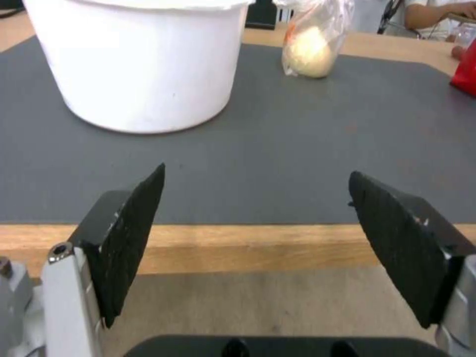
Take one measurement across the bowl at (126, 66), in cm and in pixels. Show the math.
Physical span ≈ 16.9 cm
Opposite edges: (49, 66), (236, 66)
Apparent span = 236 − 49 = 187 px
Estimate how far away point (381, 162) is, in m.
0.240
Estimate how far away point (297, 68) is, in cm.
36.9
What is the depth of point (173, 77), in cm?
19.8
